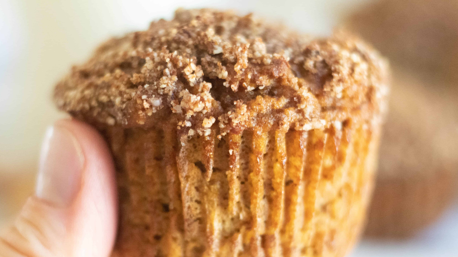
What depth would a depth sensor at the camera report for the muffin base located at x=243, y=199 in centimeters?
It's about 11.4 centimetres away.

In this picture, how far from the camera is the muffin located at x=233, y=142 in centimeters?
Its depth is about 10.6 centimetres.

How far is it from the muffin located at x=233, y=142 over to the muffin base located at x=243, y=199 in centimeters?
Around 1.4 centimetres, point to point.

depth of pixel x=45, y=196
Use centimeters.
About 11.9 centimetres from the camera.

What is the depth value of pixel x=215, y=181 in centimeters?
I'd estimate 11.2 centimetres.

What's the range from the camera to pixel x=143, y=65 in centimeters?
About 11.0 centimetres from the camera.

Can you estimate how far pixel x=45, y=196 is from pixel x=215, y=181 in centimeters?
Approximately 3.8 centimetres.

